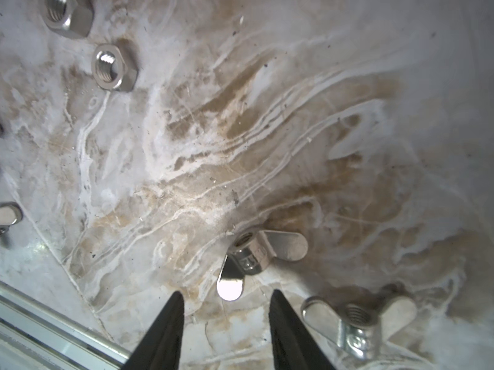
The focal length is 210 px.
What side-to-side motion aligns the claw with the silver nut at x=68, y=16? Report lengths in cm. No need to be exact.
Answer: Lining my fingers up with the silver nut at x=68, y=16 takes a sideways move of 8 cm to the left.
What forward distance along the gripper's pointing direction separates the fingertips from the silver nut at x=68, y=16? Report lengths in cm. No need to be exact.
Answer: The axial distance from the jaws to the silver nut at x=68, y=16 is 7 cm.
